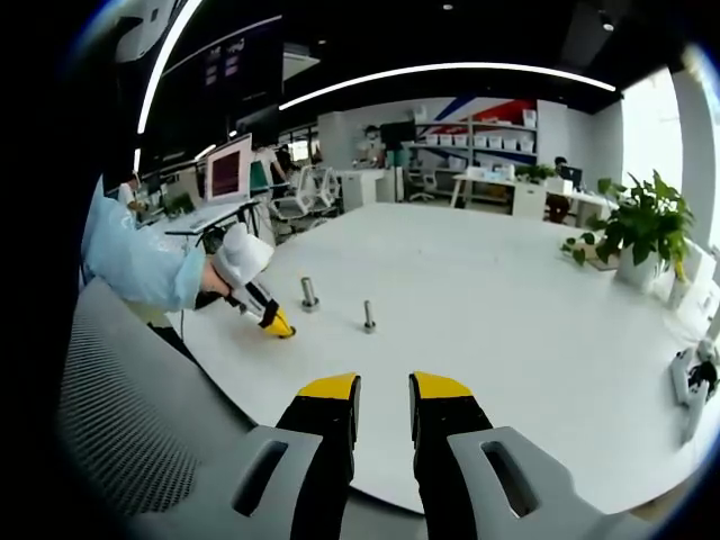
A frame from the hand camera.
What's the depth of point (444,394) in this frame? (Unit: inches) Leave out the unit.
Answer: 3.3
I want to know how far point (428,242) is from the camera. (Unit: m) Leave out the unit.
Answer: 0.747
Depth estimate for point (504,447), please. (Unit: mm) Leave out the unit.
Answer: 47
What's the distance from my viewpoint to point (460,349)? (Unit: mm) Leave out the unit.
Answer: 338
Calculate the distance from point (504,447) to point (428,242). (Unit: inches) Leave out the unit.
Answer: 28.5
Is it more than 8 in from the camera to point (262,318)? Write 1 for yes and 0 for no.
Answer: 1
